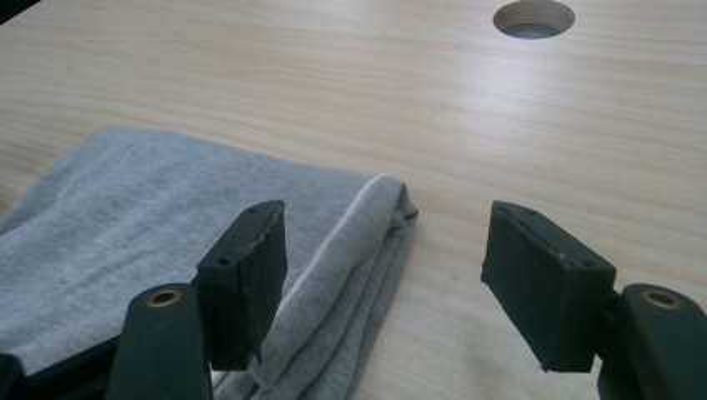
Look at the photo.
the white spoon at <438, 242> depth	no white spoon in view
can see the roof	NO
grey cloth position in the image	<167, 217>
